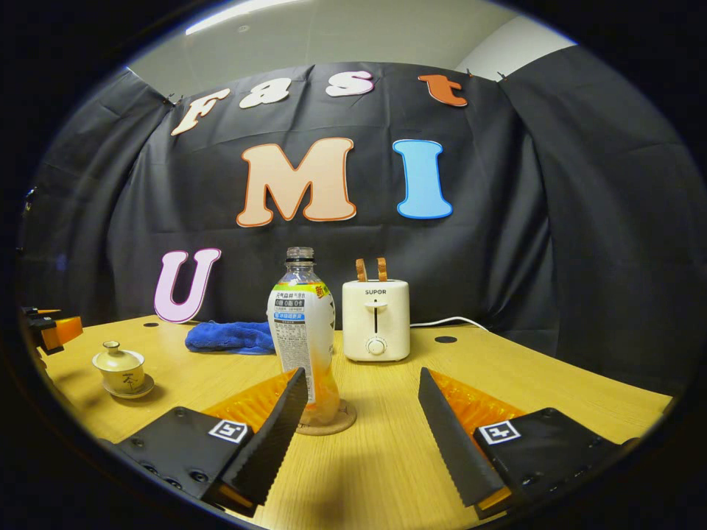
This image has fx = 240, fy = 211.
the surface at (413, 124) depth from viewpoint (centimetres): 67.8
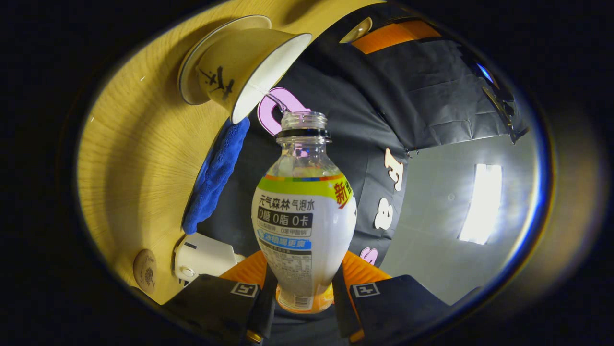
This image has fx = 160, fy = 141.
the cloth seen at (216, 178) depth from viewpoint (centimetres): 33.4
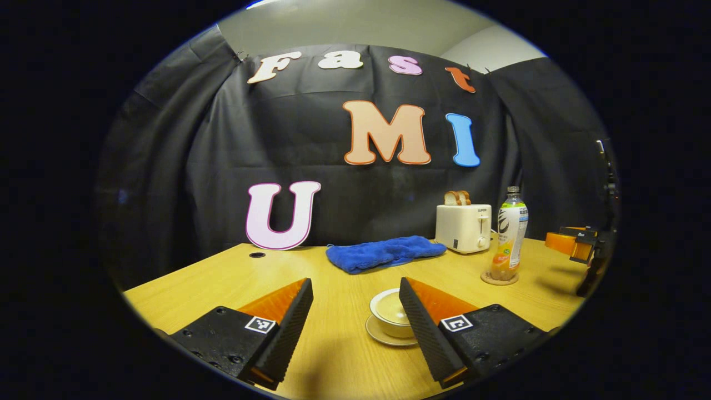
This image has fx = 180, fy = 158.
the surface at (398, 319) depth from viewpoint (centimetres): 13.5
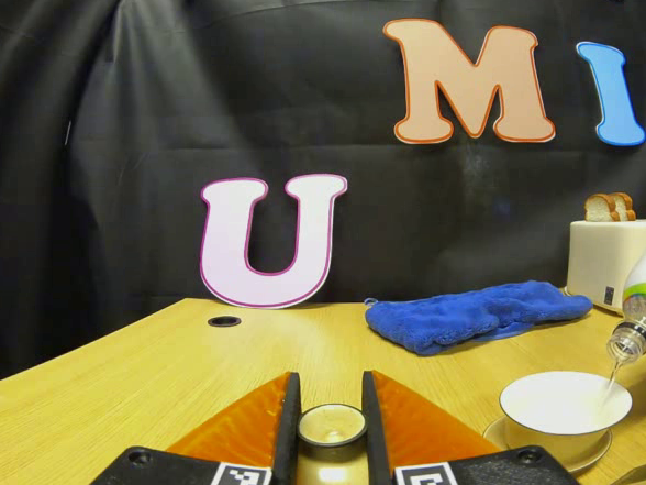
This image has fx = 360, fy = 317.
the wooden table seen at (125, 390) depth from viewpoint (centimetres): 28.2
